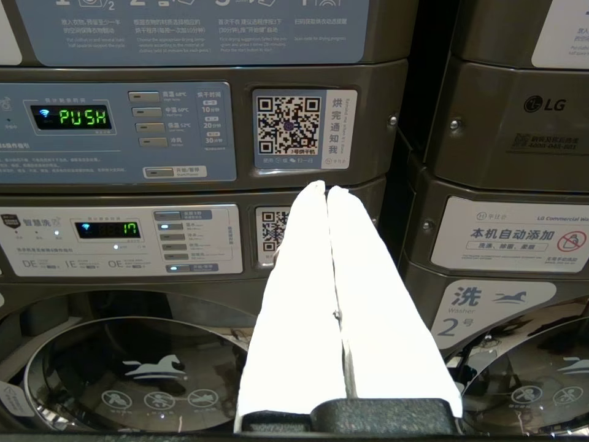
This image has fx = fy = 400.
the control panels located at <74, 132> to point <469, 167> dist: 15.9 inches.
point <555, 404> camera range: 29.3 inches.
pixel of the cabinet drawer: Can't see any cabinet drawer.
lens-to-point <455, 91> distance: 16.1 inches.
